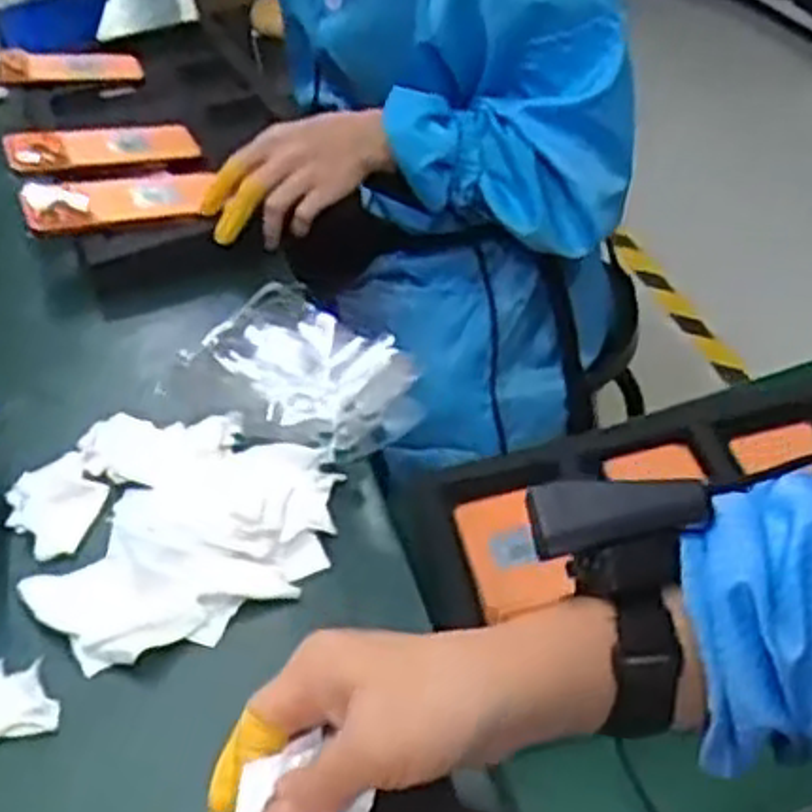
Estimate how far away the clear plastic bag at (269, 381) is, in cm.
72.2
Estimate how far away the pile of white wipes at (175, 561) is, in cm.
62.5
